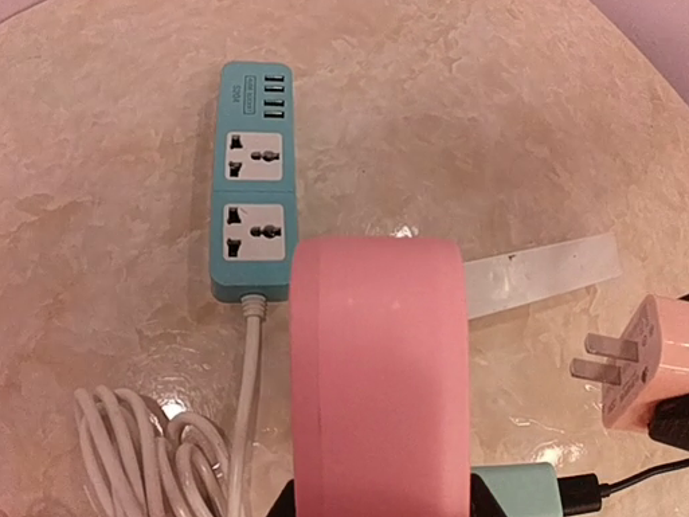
| less depth (the point at <102, 425> vs the point at <609, 261>) | point at <102, 425> |
| the point at <263, 171> z distance from camera (cm) | 27.3 |
| closest to lens, the point at <601, 254> or the point at <591, 71> | point at <601, 254> |
| straight-line distance the point at <263, 171> to the point at <601, 254> (cm) | 22.3 |
